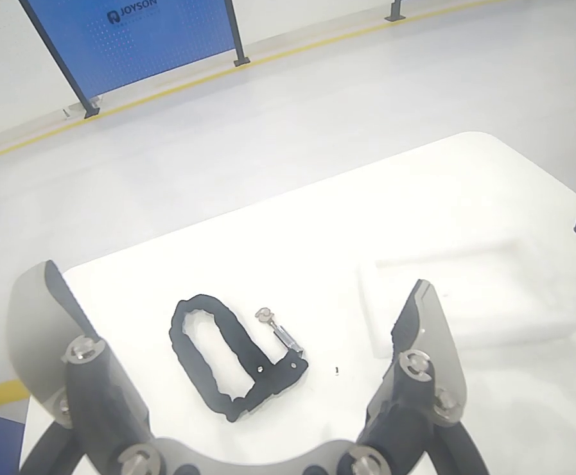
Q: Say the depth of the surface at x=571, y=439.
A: Approx. 32.8 cm.
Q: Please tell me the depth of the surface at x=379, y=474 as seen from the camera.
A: Approx. 5.9 cm.
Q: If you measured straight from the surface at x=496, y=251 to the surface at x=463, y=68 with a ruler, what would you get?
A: Approx. 237.8 cm.
